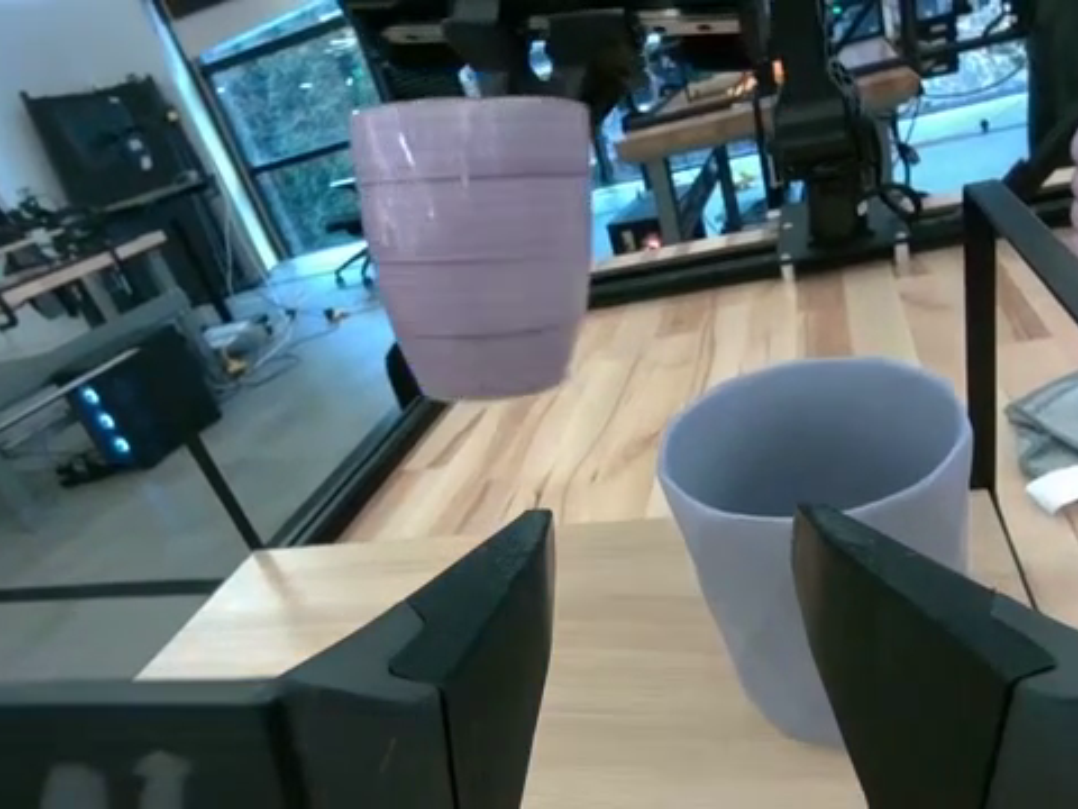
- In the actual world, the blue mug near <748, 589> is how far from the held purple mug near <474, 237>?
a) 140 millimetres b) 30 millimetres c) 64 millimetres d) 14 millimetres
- a
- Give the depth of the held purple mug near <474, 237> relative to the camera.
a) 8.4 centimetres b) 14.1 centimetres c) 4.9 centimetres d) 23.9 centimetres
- d
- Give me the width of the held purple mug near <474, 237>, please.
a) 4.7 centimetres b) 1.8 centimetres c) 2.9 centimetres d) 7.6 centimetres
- d
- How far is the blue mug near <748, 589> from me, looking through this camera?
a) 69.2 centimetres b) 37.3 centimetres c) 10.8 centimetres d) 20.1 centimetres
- d
